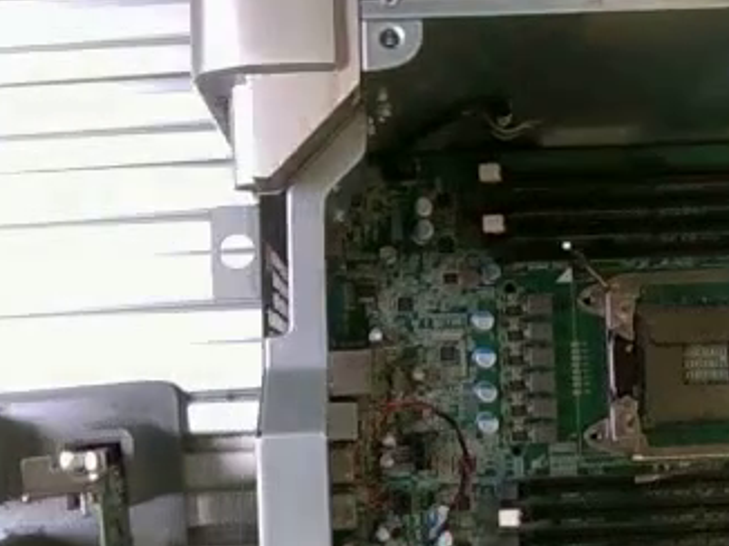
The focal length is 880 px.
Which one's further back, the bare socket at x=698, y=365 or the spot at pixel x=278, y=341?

bare socket at x=698, y=365

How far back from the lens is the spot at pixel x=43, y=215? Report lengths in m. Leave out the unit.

0.386

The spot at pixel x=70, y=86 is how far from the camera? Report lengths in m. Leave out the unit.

0.394

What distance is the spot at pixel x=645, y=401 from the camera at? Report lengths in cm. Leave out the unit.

35.7

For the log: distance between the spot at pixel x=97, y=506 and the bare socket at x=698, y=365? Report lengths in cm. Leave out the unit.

24.2

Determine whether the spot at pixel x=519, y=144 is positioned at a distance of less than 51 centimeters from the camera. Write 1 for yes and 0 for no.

1

